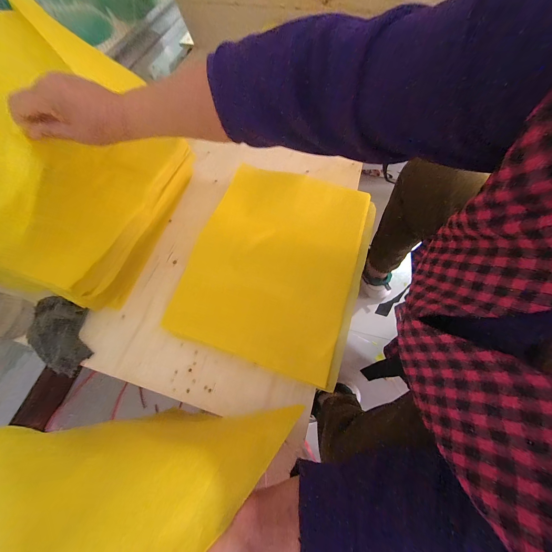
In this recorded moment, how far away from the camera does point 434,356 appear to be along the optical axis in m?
0.228

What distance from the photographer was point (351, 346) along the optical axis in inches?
31.16

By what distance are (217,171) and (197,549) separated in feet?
1.958

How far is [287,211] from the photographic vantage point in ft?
1.464

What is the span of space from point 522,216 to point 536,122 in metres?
0.060

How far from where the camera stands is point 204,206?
53.8 centimetres

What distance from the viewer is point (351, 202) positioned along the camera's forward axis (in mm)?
472

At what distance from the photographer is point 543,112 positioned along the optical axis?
0.134m

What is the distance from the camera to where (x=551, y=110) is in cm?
13.0

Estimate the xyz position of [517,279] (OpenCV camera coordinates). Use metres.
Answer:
(0.181, 0.003, 0.182)

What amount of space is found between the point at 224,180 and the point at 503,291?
51.7 cm

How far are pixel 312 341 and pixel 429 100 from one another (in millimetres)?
317

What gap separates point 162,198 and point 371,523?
1.868ft

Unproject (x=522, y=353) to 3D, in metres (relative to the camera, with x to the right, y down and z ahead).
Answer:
(0.164, 0.052, 0.162)

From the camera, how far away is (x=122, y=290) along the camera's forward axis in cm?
45.7

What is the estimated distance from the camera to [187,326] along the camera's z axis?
0.364m

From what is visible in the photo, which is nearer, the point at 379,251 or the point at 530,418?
the point at 530,418

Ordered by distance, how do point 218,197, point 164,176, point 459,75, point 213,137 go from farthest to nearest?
point 218,197 → point 164,176 → point 213,137 → point 459,75

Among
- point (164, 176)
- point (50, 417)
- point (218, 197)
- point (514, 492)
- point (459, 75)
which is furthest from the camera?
point (50, 417)

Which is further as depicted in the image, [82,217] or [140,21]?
[140,21]

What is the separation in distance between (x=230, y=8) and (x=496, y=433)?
1090 millimetres

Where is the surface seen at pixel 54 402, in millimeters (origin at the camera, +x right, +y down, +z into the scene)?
(-646, 369, 706)

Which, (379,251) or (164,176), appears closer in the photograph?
(164,176)
